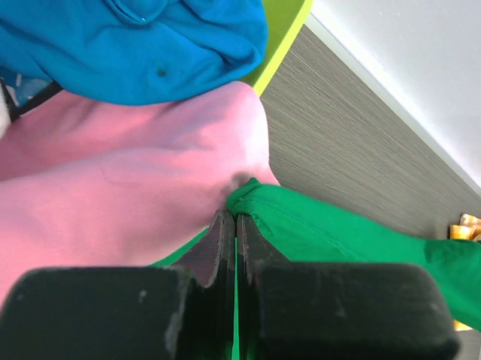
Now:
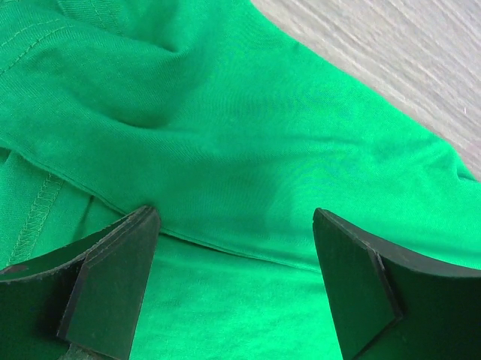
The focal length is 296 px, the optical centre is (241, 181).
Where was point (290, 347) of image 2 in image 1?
out of view
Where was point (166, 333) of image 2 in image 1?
out of view
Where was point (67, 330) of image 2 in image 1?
on the gripper
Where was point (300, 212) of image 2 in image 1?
out of view
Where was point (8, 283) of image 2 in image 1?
on the gripper
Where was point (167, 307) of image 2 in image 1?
out of view
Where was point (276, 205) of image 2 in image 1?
out of view
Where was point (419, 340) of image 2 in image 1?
on the gripper
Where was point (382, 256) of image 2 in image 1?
on the gripper
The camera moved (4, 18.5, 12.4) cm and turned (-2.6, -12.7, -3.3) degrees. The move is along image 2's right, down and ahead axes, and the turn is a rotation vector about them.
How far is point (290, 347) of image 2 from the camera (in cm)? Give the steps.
Match in image 1: out of view, so can't triangulate
Depth by eye ≈ 19.4 cm
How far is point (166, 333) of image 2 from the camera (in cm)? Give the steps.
Match in image 1: out of view, so can't triangulate
Depth by eye ≈ 16.2 cm
